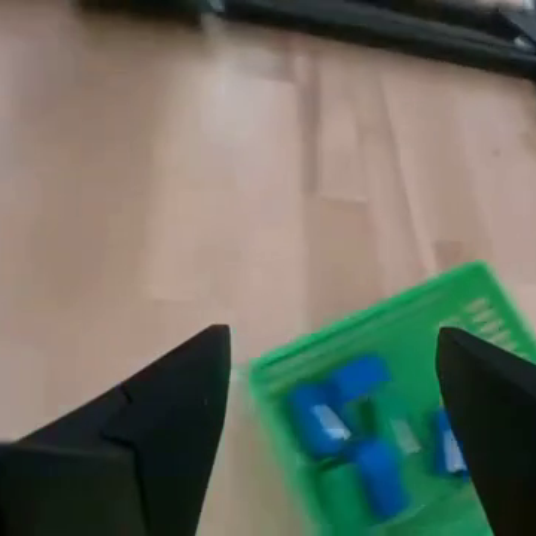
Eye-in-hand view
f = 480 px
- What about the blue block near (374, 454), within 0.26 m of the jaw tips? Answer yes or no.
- yes
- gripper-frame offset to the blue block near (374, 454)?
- 0.028 m right; 0.112 m down; 0.093 m forward
